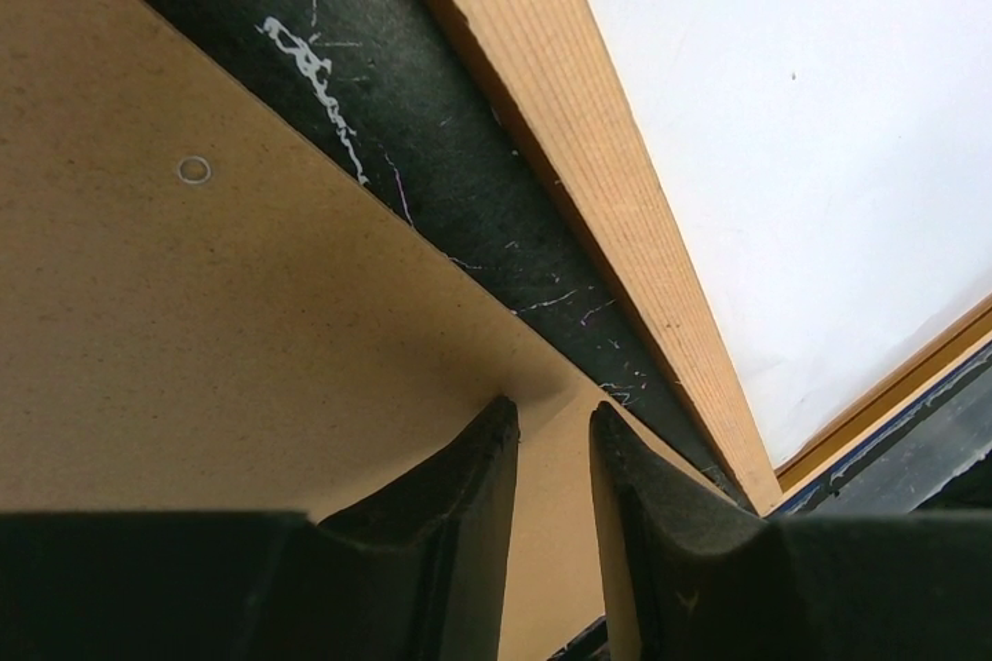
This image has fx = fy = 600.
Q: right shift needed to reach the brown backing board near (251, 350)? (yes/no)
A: no
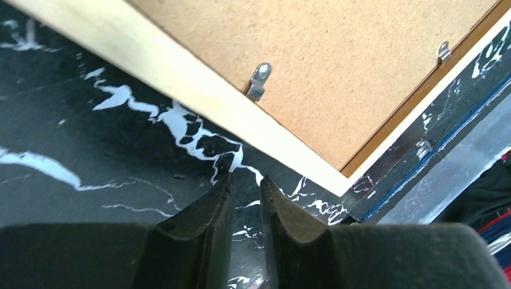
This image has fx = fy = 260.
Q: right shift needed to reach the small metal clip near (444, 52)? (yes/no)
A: yes
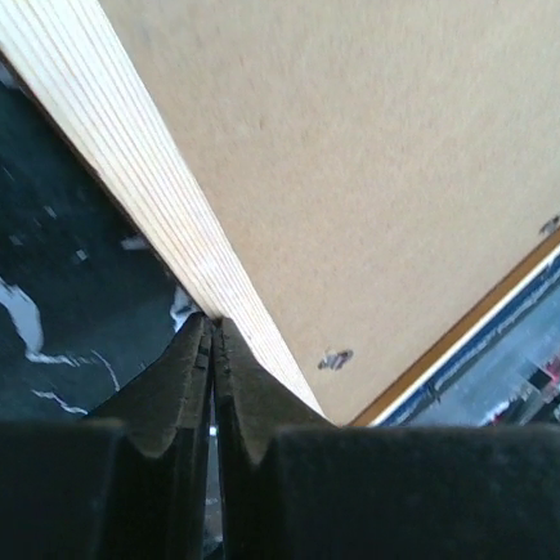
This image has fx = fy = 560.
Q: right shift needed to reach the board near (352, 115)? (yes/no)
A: yes
